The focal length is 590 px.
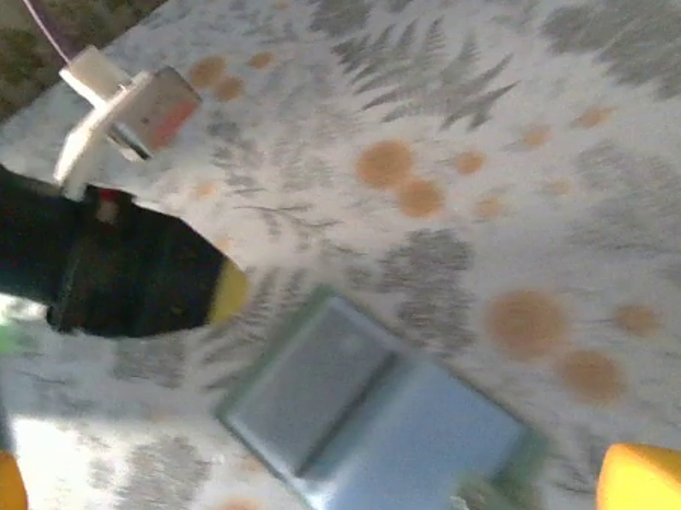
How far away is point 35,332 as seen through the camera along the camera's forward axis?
43.3 centimetres

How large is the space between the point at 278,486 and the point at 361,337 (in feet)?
0.313

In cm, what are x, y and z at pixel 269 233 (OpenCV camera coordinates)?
(-5.0, -1.5, 41.1)

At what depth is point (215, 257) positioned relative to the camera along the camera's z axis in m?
0.285

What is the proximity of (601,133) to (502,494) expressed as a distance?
0.725 ft

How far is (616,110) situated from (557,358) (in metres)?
0.166

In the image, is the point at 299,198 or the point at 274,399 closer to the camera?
the point at 274,399

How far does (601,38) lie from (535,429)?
0.266 metres

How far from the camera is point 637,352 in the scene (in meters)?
0.299

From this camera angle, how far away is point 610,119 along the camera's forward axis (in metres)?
0.370

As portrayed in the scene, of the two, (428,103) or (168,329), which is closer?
(168,329)

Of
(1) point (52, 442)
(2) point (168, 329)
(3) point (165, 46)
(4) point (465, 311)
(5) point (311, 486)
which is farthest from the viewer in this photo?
(3) point (165, 46)

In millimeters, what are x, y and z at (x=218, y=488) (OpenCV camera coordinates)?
(-69, 132, 330)

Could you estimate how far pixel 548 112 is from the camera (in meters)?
0.387

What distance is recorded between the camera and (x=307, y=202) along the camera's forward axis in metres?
0.413

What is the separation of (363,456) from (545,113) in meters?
0.243

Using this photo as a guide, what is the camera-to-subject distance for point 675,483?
0.079 m

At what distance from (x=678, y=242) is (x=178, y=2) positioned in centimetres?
51.5

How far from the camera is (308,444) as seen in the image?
32.7 centimetres

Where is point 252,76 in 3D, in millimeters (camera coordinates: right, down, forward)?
(-75, -153, 502)

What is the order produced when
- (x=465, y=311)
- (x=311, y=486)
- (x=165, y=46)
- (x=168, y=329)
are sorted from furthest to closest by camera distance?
(x=165, y=46) → (x=465, y=311) → (x=311, y=486) → (x=168, y=329)

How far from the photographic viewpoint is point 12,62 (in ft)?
2.077
